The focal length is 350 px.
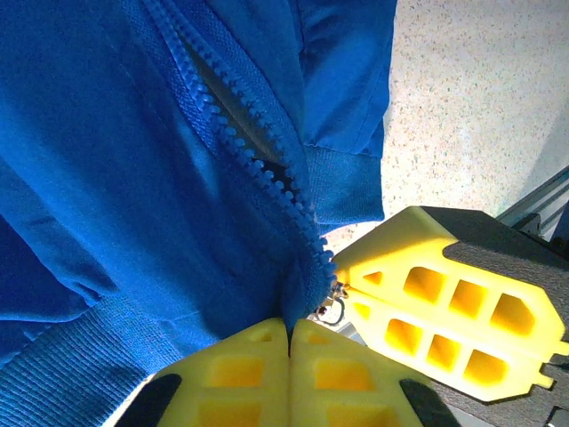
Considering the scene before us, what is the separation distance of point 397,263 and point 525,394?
0.162ft

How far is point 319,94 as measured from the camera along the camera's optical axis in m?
0.186

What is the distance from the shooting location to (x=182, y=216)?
98 mm

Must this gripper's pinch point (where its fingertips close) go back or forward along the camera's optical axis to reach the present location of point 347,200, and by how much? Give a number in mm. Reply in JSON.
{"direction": "forward", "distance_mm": 123}

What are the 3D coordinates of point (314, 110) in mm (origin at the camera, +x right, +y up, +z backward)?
(16, 56, -188)

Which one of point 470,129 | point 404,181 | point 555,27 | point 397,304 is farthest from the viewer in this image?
point 555,27

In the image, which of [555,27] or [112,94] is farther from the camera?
[555,27]

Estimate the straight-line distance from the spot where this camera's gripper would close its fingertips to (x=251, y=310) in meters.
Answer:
0.014

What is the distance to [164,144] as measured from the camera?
96 mm

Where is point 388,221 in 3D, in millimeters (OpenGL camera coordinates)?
(36, -3, -119)

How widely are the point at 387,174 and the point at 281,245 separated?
0.201 meters

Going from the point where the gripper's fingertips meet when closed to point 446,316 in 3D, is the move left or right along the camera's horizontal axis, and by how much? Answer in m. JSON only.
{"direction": "right", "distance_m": 0.045}

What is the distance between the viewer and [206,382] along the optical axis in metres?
0.064

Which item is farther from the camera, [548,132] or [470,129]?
[548,132]

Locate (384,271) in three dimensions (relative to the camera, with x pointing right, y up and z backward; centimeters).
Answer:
(3.0, -1.8, -10.4)

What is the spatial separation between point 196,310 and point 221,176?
0.039 meters

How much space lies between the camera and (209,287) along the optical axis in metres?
0.100

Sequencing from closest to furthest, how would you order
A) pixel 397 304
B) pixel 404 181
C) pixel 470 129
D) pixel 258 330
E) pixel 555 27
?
pixel 258 330, pixel 397 304, pixel 404 181, pixel 470 129, pixel 555 27

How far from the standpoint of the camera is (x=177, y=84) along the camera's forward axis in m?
0.092

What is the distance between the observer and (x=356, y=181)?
217 millimetres

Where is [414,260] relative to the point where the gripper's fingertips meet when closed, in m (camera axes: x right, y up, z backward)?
(0.036, 0.021, -0.006)

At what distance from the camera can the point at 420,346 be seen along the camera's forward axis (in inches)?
4.10

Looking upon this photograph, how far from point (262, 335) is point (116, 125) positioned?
6.5 centimetres

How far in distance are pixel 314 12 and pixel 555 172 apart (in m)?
0.491

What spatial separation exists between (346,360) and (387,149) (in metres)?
0.225

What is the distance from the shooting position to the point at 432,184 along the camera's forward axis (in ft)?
1.023

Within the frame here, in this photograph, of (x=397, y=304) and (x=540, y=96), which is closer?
(x=397, y=304)
